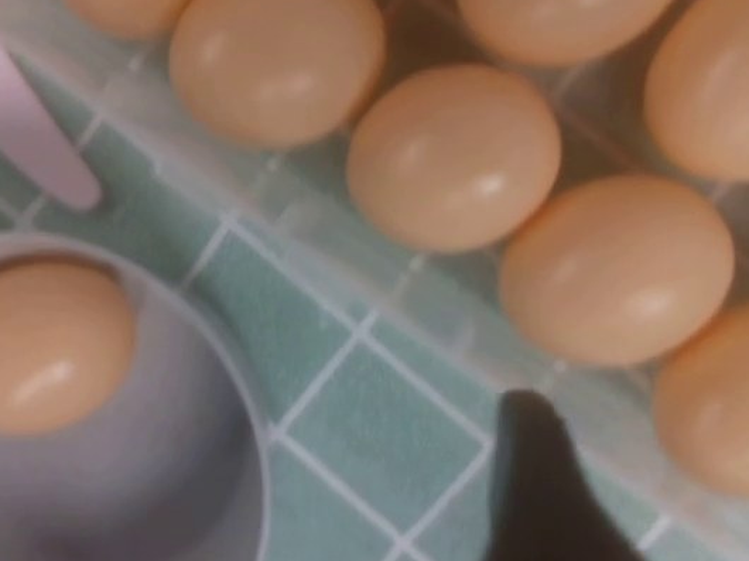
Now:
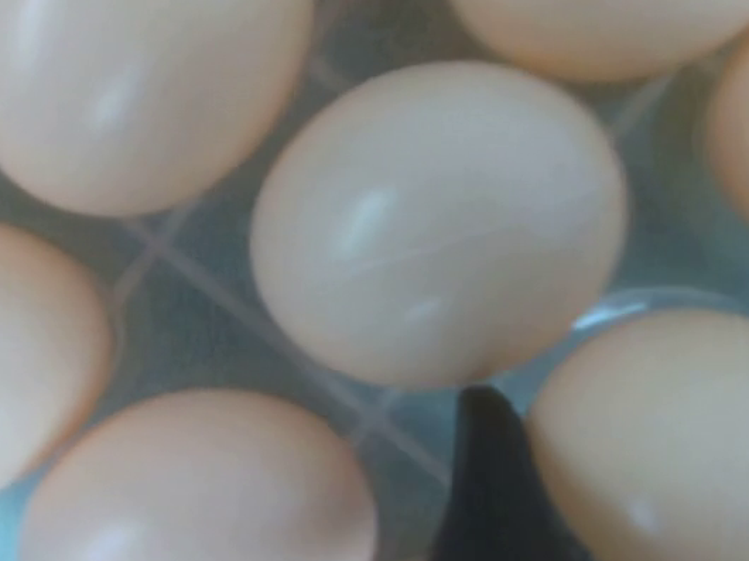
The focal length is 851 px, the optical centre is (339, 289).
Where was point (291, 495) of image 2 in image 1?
[514, 107]
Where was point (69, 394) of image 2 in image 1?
[373, 58]
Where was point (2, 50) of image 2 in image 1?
out of view
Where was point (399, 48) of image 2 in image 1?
out of view
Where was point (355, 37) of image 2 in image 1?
out of view
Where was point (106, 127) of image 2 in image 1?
out of view
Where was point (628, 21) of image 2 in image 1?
out of view
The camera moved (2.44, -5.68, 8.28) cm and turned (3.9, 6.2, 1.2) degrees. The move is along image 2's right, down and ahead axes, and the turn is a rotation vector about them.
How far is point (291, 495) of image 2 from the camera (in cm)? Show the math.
Match in image 1: (514, 107)
Lens distortion: small
Corrected for the turn = (514, 107) rotated by (-3.9, -6.2, -1.2) degrees = (415, 167)
Disparity in y = 167 − 495 = -328 px
Pixels from centre = 167 − 289 = -122 px
Depth = (focal length × move down − pixels from centre × move ahead) / disparity = (851 × (-5.68) − (-122) × 8.28) / (-328) = (-4833.68 − (-1010.16)) / (-328) = -3823.52 / (-328) = 11.7 cm
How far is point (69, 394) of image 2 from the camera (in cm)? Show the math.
Match in image 1: (373, 58)
Lens distortion: small
Corrected for the turn = (373, 58) rotated by (-3.9, -6.2, -1.2) degrees = (277, 119)
Disparity in y = 119 − 394 = -275 px
Pixels from centre = 119 − 289 = -170 px
Depth = (focal length × move down − pixels from centre × move ahead) / disparity = (851 × (-5.68) − (-170) × 8.28) / (-275) = (-4833.68 − (-1407.6)) / (-275) = -3426.08 / (-275) = 12.5 cm
